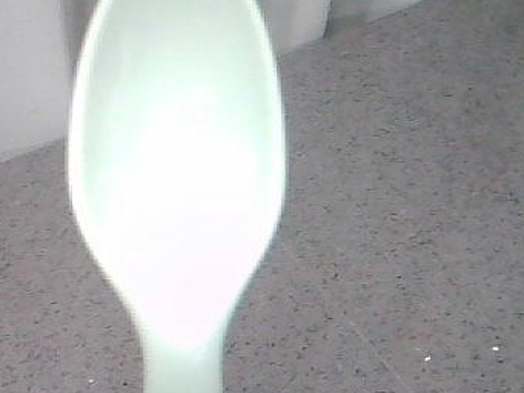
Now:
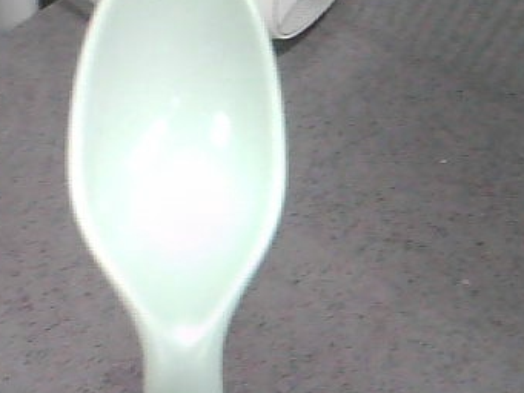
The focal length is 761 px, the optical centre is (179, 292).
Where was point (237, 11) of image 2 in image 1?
moved
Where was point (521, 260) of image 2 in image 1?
out of view
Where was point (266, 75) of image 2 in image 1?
moved
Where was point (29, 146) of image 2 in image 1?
[505, 75]
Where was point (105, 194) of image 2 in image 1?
moved
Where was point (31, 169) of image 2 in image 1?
[507, 94]
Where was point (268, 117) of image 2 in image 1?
moved
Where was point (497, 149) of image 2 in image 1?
out of view
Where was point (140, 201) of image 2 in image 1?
moved
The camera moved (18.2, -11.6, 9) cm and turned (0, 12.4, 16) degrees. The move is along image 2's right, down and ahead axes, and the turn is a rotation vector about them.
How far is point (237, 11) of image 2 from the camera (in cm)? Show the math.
Match in image 1: it moved, so can't triangulate
Estimated depth ≈ 11.4 cm
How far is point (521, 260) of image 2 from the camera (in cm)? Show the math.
Match in image 1: out of view, so can't triangulate
Estimated depth ≈ 50.4 cm
